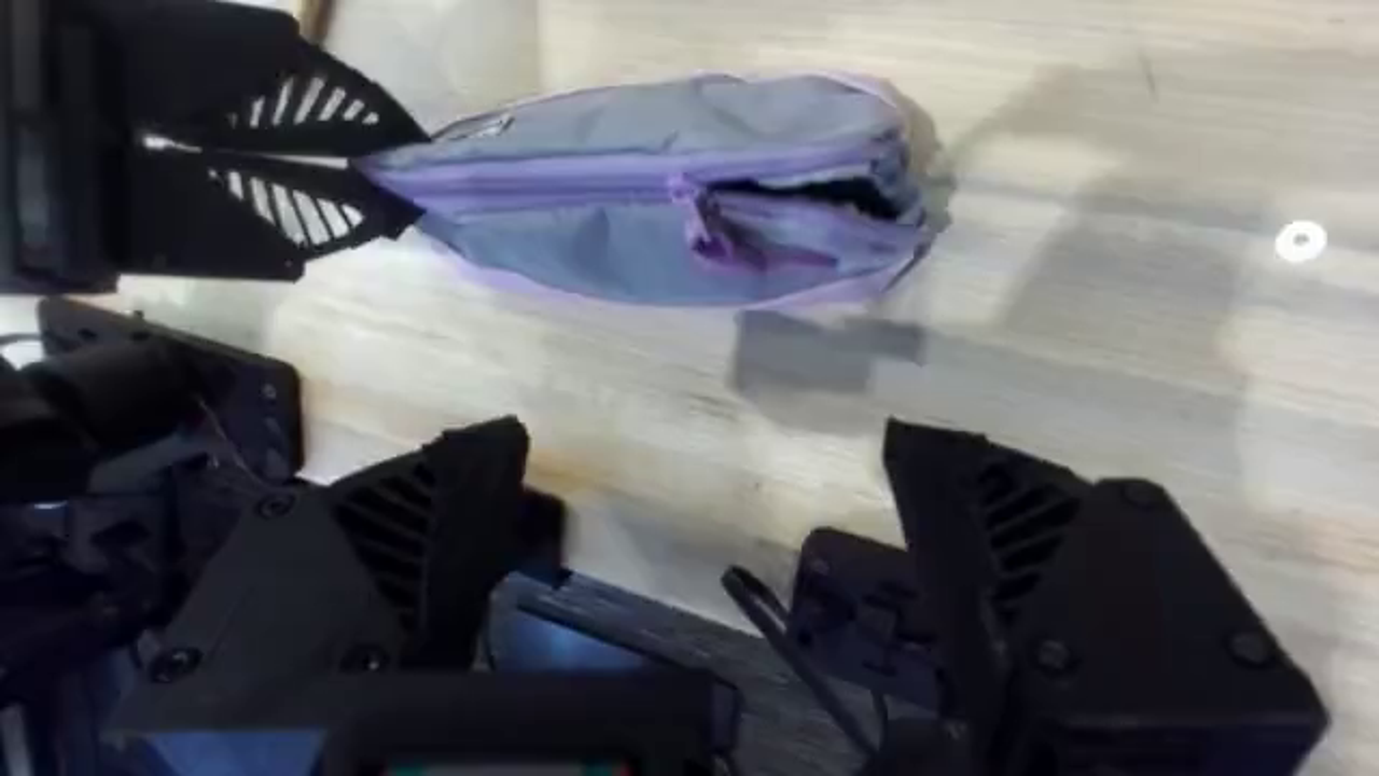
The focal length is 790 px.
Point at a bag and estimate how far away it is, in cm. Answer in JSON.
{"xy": [712, 190], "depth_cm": 23.2}
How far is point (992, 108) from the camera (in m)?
0.284
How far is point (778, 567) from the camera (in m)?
0.372
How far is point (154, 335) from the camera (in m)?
0.460
